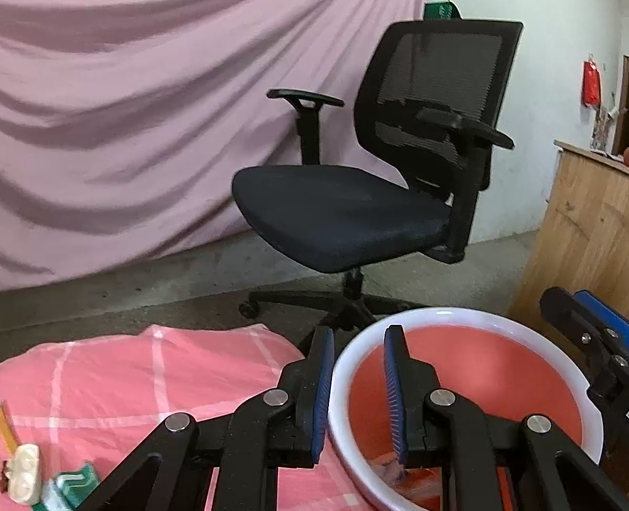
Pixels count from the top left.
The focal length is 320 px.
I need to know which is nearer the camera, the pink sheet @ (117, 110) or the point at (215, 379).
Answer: The point at (215, 379).
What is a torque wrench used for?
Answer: Tightening bolts to a set torque.
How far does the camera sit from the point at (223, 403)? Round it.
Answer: 9 inches.
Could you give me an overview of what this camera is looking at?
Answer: A room with a black mesh-backed office chair standing in front of a hanging pink cloth, with a wooden piece of furniture off to the right. In the foreground, black gripper jaws reach over a pink checked cloth and a round tub with a white rim and a reddish inside.
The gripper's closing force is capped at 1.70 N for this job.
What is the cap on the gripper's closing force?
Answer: 1.70 N
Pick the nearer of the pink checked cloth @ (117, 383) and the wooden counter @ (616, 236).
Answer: The pink checked cloth.
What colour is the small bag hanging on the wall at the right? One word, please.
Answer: Red
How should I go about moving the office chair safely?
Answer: Roll it slowly, holding the backrest.
